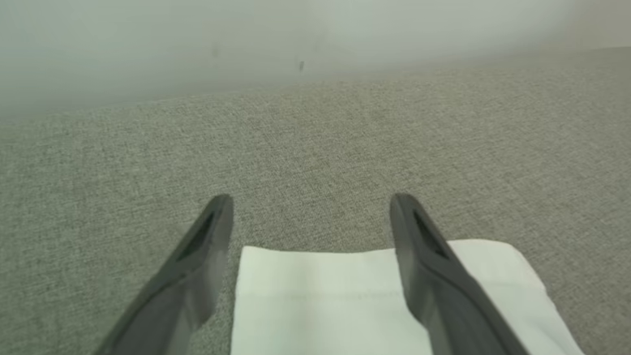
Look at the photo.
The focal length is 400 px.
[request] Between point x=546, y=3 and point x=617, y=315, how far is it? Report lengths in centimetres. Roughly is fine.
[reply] 45
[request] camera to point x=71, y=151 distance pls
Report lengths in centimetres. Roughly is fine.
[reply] 17
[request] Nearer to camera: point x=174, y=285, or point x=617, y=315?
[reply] point x=174, y=285
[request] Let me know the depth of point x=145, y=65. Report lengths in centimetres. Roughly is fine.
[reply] 32
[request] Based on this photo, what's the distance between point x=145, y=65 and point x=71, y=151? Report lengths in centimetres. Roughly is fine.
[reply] 17
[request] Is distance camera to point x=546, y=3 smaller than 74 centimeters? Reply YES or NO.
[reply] YES
